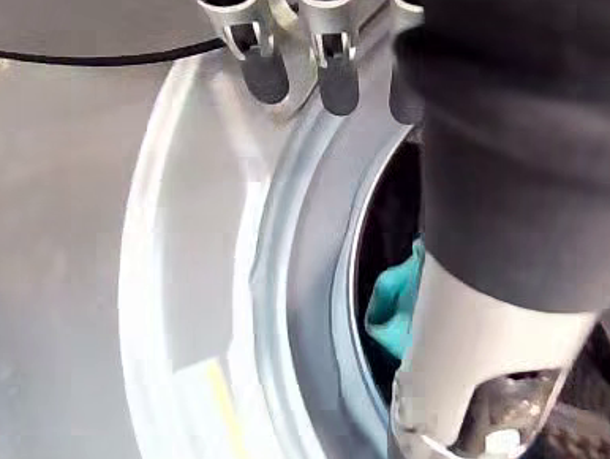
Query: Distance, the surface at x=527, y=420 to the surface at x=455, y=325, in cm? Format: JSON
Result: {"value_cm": 2.6}
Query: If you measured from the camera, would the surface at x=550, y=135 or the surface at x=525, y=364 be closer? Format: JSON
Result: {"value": "surface at x=550, y=135"}
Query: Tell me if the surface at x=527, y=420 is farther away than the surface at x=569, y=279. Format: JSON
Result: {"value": true}
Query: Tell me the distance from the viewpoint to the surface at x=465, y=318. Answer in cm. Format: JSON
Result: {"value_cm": 7.0}
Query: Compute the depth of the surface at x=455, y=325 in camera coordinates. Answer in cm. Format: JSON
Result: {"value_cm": 7.2}
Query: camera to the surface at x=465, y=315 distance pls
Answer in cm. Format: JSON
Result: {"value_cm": 7.0}
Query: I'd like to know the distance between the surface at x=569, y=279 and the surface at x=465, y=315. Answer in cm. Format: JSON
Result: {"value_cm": 1.7}
